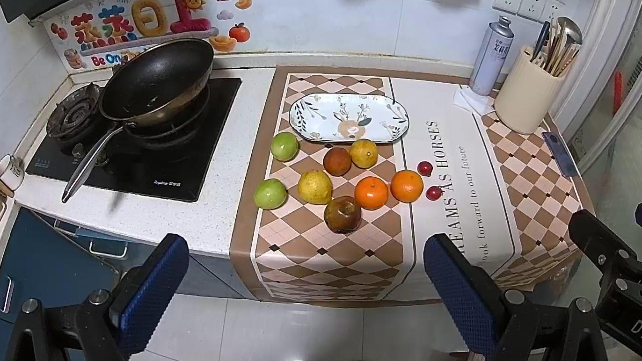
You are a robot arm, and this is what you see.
Poking the black wok seen at (x=150, y=90) so it moves toward the image's vertical centre line: right or left side?
left

If you nudge a selection box from the black wok seen at (x=150, y=90) to the spray can seen at (x=499, y=37) on this image using arrow keys, do you press right or left?
right

